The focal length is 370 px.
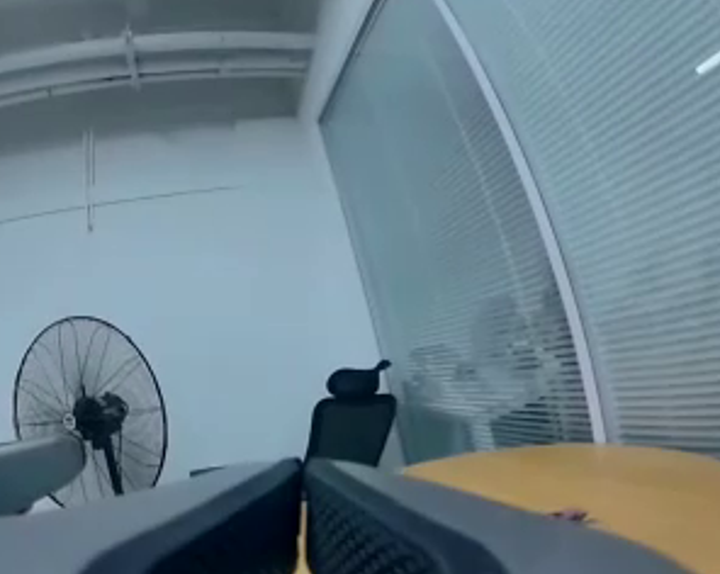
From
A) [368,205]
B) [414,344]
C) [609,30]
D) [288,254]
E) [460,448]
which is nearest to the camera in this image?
[609,30]

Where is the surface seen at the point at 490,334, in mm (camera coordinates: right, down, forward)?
(411, 149, 1138)

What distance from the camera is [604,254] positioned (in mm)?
758

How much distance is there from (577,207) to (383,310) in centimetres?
105.2

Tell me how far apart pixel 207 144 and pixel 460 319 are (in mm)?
1766

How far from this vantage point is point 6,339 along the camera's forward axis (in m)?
1.363

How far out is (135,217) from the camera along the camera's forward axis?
5.748 feet

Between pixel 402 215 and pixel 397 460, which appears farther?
pixel 397 460

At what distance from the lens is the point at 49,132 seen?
1702mm

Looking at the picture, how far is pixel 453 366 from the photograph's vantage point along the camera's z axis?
132.3cm

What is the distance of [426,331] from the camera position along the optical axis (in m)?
1.447

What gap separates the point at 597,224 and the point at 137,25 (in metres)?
2.756

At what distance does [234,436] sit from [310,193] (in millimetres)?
1393

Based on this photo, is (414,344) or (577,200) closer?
(577,200)

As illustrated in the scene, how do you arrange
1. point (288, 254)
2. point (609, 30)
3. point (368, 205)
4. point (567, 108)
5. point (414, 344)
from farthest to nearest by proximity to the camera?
point (288, 254) > point (368, 205) > point (414, 344) > point (567, 108) > point (609, 30)

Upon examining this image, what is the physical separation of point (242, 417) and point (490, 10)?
1870 millimetres

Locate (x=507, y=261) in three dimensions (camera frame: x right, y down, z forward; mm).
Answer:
(423, -72, 1028)

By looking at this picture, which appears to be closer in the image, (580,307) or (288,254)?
(580,307)

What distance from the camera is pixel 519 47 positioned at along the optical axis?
820 mm

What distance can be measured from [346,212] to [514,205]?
107.1cm

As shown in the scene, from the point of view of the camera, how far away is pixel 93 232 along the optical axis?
1.656 metres

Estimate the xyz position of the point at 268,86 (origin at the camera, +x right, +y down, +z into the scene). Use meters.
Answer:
(-0.606, -1.394, 2.282)

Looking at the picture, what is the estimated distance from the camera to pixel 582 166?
76.4cm
